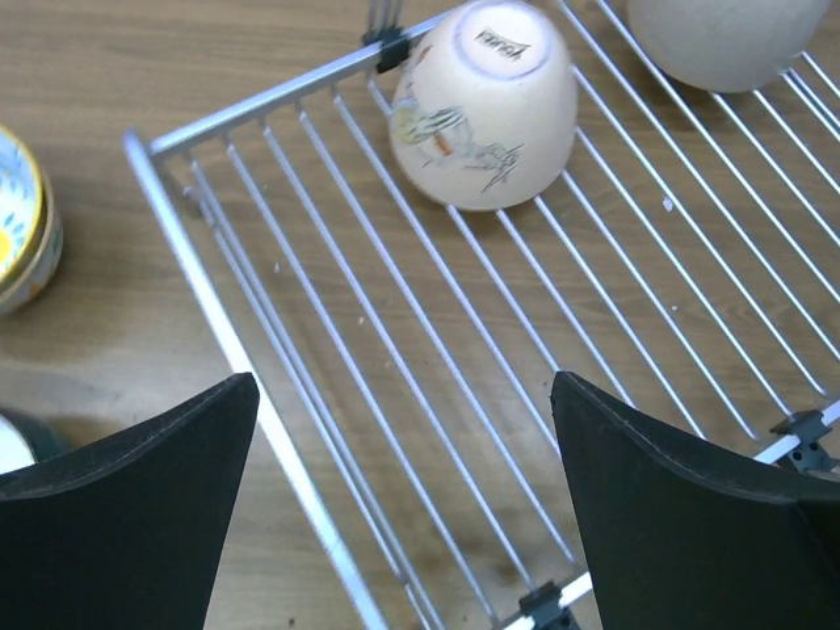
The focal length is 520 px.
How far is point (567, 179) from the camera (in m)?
0.34
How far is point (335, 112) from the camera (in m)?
0.36
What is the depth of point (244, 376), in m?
0.15
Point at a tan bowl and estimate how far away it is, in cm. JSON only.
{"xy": [40, 265], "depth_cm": 28.3}
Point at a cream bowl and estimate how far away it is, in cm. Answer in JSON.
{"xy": [482, 121], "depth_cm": 25.4}
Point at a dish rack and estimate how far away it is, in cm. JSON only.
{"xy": [670, 274], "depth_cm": 34.0}
